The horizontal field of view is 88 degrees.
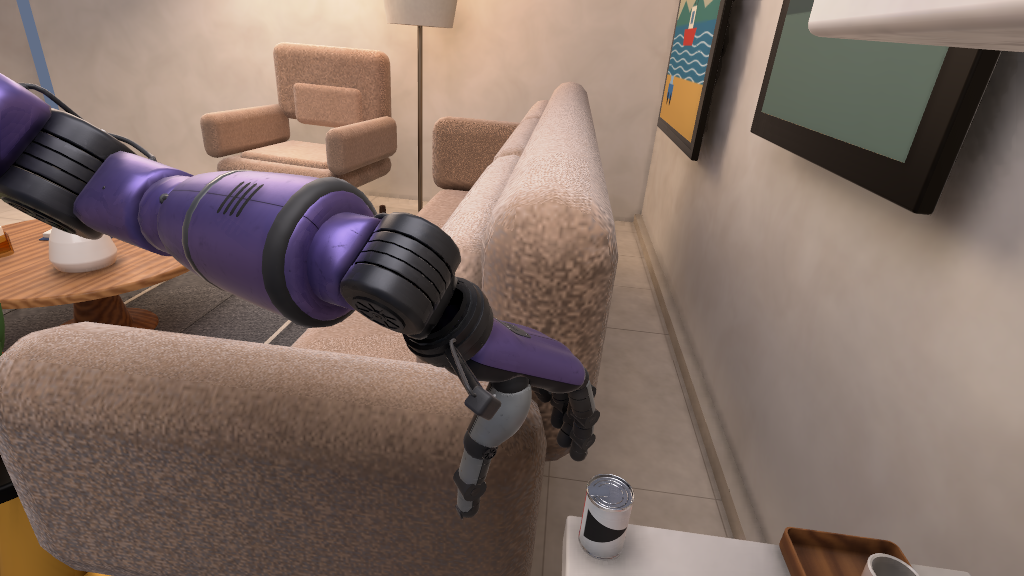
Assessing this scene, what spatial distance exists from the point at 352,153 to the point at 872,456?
3213mm

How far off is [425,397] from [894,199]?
924mm

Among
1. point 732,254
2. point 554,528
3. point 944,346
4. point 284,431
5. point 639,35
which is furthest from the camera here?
point 639,35

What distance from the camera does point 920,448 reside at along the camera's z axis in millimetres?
1034

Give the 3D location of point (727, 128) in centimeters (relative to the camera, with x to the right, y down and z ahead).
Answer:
(102.5, -75.9, 251.8)

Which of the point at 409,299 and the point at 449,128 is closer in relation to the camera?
the point at 409,299

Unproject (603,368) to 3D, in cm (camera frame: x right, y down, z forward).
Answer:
(45.2, 39.8, 261.5)

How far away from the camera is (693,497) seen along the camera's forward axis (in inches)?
74.58

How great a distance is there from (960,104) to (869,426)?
707mm

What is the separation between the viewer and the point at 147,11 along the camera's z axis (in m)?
4.584

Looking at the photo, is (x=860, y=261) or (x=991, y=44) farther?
(x=860, y=261)

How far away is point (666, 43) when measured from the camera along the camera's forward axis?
4.242m

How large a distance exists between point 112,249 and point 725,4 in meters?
2.831

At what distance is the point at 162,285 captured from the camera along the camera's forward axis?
3.041 metres

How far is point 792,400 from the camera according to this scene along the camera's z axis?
5.167 ft

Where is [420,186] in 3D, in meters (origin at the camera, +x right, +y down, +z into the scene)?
(-0.702, -0.779, 4.062)

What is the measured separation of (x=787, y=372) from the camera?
1627 millimetres

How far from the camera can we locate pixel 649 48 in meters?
4.270

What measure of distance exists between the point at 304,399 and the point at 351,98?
366.6cm

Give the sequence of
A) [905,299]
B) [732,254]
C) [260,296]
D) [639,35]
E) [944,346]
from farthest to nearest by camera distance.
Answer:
[639,35]
[732,254]
[905,299]
[944,346]
[260,296]

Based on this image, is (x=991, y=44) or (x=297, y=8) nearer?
(x=991, y=44)

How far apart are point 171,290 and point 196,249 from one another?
2987 mm

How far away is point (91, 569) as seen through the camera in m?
0.924
